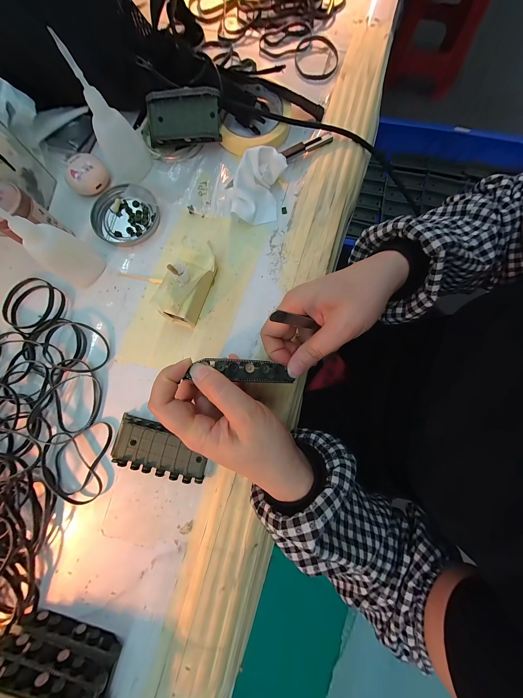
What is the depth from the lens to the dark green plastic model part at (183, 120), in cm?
27.0
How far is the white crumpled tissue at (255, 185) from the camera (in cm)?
26.2
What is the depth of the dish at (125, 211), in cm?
27.7
